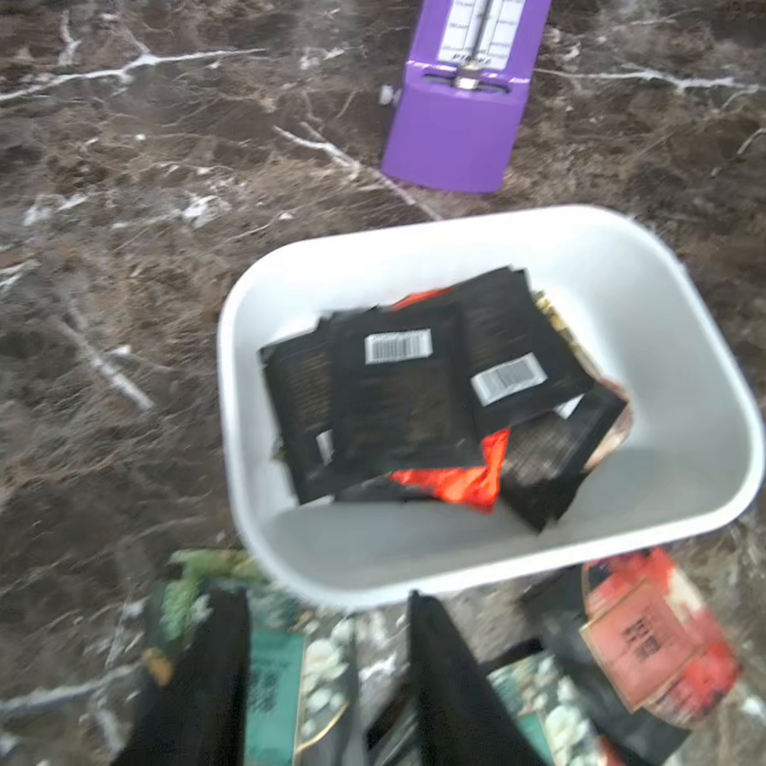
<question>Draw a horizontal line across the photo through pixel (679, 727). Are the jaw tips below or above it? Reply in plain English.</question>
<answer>The jaw tips appear above pixel (679, 727) in the photo.</answer>
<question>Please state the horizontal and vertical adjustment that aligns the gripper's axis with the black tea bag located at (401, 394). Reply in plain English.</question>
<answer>It's 1.3 inches to the right and 1.0 inches down.</answer>
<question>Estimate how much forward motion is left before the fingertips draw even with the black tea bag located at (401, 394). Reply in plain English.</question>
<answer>Close to 5.4 inches.</answer>
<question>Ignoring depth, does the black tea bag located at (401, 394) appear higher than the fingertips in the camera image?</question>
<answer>Yes.</answer>
